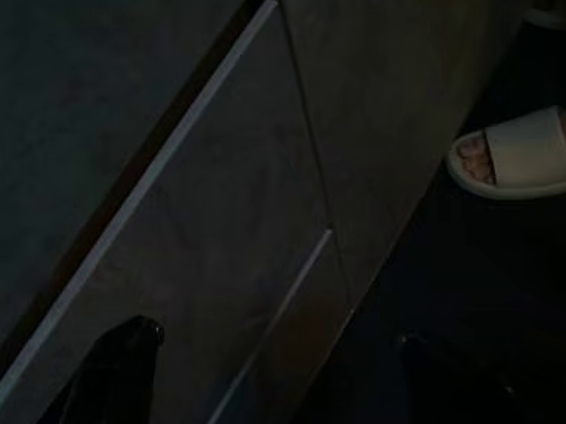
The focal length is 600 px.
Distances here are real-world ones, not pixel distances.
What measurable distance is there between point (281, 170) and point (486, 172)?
52.6cm

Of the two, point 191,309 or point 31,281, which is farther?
point 191,309

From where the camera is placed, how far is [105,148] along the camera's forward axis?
0.744ft

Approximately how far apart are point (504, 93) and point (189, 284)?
0.681 meters

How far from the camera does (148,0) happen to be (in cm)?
21.5

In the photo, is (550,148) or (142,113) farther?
(550,148)

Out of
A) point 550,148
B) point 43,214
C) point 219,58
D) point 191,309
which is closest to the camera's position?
point 43,214

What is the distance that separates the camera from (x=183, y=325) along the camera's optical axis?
344 mm

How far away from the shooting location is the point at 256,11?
0.919ft

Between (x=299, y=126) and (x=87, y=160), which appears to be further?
(x=299, y=126)

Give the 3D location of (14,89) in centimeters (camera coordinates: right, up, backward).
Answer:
(-8.2, 3.7, -17.9)

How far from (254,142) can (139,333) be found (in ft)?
0.790

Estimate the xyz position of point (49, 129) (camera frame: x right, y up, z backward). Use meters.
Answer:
(-0.079, 0.028, -0.198)

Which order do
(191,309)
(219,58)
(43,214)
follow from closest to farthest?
(43,214)
(219,58)
(191,309)

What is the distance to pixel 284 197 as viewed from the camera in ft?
1.293

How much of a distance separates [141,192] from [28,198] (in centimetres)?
6.0

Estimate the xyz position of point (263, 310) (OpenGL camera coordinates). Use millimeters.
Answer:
(-15, -75, -450)

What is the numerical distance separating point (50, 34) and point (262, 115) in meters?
0.152

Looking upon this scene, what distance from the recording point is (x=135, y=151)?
245mm

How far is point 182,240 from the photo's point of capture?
30.3 centimetres

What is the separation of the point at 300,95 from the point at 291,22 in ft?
0.168

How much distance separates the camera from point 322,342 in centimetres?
65.9

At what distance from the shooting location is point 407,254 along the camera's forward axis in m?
0.794
